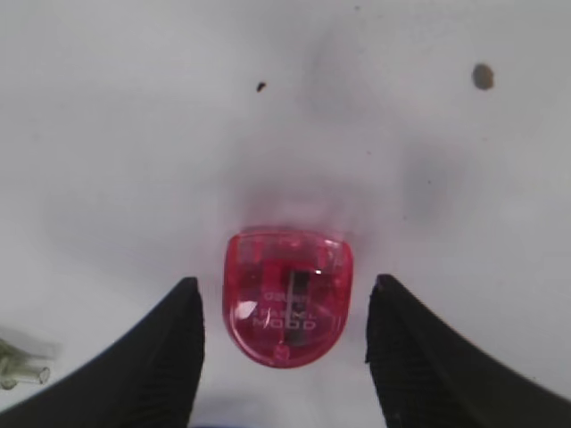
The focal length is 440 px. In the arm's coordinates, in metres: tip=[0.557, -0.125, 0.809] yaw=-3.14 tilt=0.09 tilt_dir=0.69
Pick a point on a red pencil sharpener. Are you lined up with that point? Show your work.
Red pencil sharpener: at (287, 296)
Going straight down, the gripper lands at: (283, 288)
Gap right in the image ≈ 0.001 m
Gap up in the image ≈ -0.002 m
Image right, in the arm's axes = (cos(yaw), sin(yaw)) = (cos(-3.14), sin(-3.14)) = (-1.000, -0.002)
Image up, in the arm's axes = (-sin(yaw), cos(yaw)) = (0.002, -1.000)
Move = gap right · image right + gap up · image up = 0.001 · (-1.000, -0.002) + (-0.002) · (0.002, -1.000) = (-0.001, 0.002) m
Target = tip + move = (0.557, -0.125) + (-0.001, 0.002) = (0.556, -0.123) m
Distance to move = √((-0.001)² + 0.002²) = 0.002 m
Lined up (within 0.02 m)? 0.002 < 0.02, so yes
